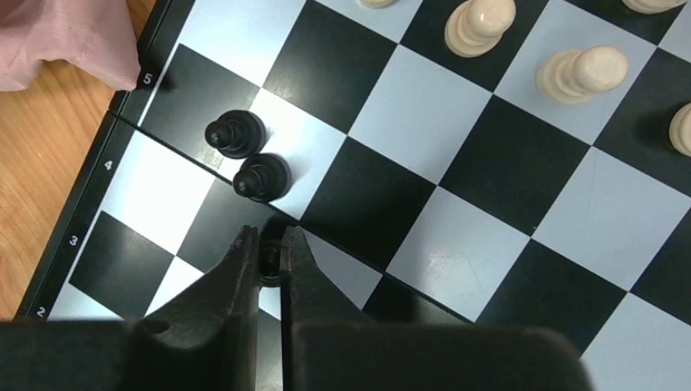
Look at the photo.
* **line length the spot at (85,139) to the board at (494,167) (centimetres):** 15
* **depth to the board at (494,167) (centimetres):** 15
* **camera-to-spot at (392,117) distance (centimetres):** 15
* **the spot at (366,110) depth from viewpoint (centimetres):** 15
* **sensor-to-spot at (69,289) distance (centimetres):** 17
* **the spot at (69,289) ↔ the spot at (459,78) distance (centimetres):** 15
